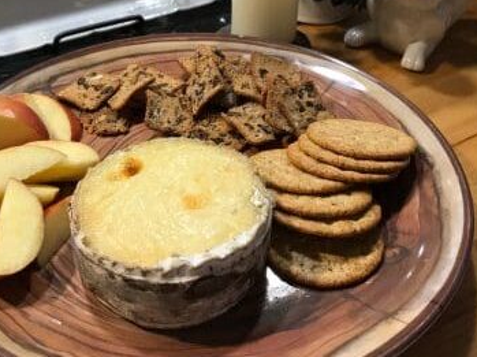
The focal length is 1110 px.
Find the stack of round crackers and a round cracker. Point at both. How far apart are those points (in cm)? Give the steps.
Stack of round crackers: pixel (331, 200), depth: about 71.9 cm
Round cracker: pixel (325, 259), depth: about 71.6 cm
Difference across the image: about 3.8 cm
Depth difference = 71.9 - 71.6 = 0.3 cm
Total distance = sqrt(difference across the image^2 + depth difference^2) = sqrt(3.8^2 + 0.3^2) = 3.8 cm
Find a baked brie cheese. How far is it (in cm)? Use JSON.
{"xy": [171, 231], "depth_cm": 67.1}
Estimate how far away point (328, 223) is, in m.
0.711
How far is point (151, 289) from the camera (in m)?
0.659
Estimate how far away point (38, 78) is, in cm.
88.6
